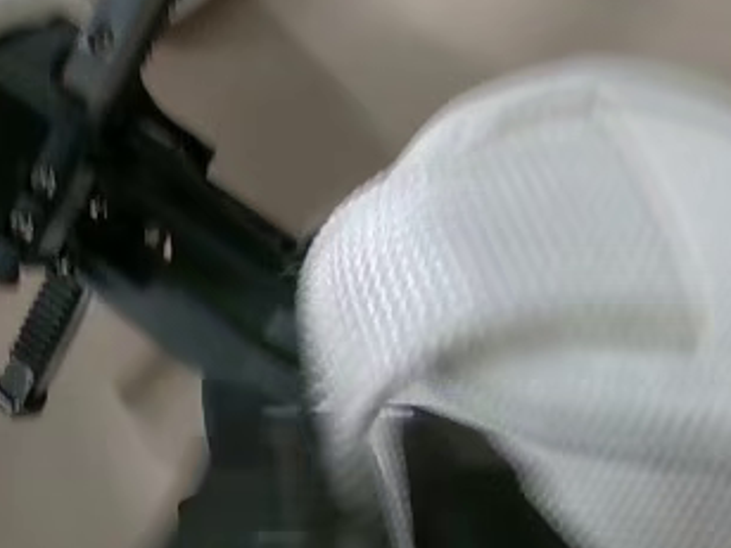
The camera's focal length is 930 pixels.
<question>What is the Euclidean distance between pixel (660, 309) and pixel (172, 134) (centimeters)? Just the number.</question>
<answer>13</answer>
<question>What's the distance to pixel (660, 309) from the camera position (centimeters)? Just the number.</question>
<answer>10</answer>
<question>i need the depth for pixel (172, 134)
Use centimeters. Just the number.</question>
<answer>20</answer>
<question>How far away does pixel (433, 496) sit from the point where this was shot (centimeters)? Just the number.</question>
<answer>7</answer>
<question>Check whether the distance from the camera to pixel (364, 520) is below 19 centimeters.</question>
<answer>yes</answer>
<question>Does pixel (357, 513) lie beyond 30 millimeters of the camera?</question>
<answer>yes</answer>
